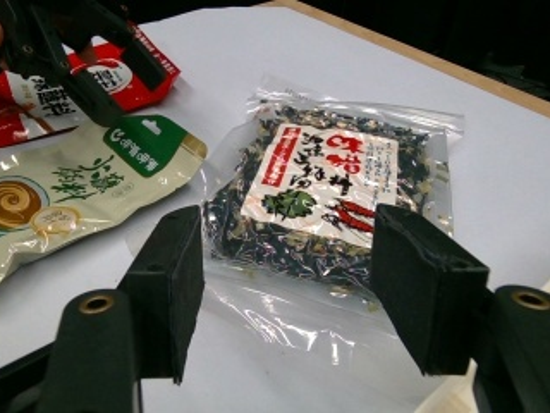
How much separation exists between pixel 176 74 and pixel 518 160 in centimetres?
32.2

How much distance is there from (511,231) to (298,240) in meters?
0.153

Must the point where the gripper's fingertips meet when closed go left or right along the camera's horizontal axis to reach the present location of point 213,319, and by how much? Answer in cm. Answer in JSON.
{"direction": "left", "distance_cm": 3.8}

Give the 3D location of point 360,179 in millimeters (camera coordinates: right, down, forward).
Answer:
(61, -19, 275)

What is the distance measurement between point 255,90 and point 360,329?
0.887ft

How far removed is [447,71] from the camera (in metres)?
0.464

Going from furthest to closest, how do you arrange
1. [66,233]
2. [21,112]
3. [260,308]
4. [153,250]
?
[21,112], [66,233], [260,308], [153,250]

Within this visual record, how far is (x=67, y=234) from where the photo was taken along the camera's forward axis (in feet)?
0.777

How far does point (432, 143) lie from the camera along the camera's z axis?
31.5cm

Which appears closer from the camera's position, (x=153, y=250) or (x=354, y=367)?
(x=153, y=250)

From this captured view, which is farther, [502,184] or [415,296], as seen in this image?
[502,184]

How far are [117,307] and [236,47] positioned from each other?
1.508 feet

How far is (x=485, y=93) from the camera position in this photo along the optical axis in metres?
0.401

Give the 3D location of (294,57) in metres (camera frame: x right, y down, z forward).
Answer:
(0.023, -0.178, 0.448)

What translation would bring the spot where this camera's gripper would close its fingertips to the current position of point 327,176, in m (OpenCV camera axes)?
(0.035, -0.029, 0.162)

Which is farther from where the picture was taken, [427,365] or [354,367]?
[354,367]

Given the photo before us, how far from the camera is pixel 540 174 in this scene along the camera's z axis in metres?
0.311

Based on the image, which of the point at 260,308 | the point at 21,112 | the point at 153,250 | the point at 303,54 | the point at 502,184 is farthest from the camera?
the point at 303,54

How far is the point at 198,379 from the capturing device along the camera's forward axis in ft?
0.616

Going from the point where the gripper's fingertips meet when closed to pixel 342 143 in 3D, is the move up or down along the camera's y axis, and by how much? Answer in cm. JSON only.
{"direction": "up", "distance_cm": 5.7}

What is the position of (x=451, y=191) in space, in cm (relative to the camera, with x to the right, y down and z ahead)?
(12.7, -1.1, 27.6)

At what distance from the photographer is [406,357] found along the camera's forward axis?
0.199 metres

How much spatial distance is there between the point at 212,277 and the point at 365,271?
92 mm

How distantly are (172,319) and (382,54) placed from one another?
46.6 cm

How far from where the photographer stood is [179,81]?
40.1 cm

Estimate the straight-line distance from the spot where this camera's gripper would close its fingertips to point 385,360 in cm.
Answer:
12.5

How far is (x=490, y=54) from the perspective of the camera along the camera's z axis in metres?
1.941
